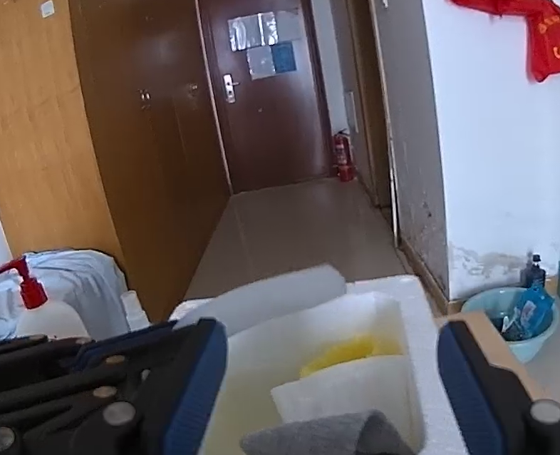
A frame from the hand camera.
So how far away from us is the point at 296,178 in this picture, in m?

4.12 m

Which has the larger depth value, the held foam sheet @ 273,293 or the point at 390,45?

the point at 390,45

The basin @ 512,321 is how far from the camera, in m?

1.39 m

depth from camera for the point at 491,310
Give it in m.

1.51 m

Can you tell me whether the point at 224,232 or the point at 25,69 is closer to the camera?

the point at 25,69

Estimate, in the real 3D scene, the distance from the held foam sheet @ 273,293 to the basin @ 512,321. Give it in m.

1.50 m

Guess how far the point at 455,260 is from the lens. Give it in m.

1.56 m

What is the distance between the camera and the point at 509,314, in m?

1.44 m

